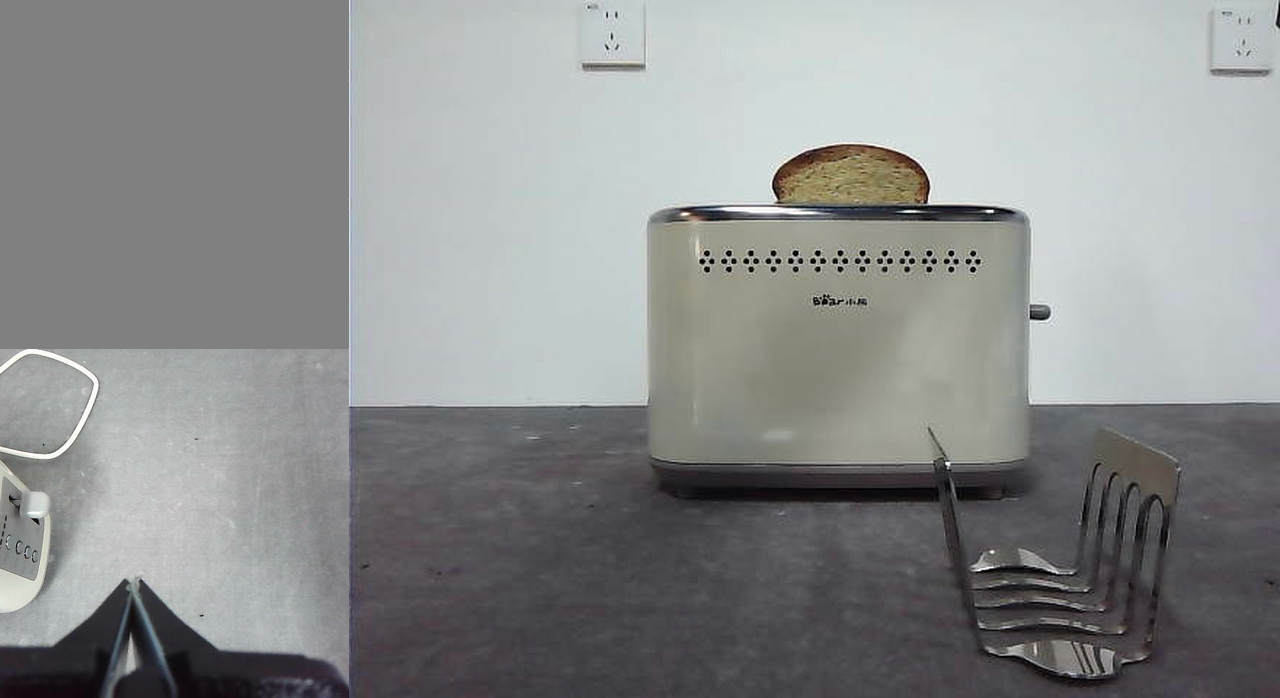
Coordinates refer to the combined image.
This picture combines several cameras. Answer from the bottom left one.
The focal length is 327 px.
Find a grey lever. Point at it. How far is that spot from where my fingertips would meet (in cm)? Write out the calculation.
Where the fingertips would meet: pixel (137, 585), depth ≈ 13.4 cm
Grey lever: pixel (34, 503), depth ≈ 31.2 cm
Ahead = object depth - fingertip depth = 31.2 - 13.4 = 17.8 cm
Right of the fingertips ≈ -9.8 cm
Down from the fingertips ≈ -4.4 cm
Distance = √(ahead² + right² + down²) = √(17.8² + (-9.8)² + (-4.4)²) = 20.8 cm
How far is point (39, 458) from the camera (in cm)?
46.9
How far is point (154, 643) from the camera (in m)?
0.084
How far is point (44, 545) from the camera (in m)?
0.400
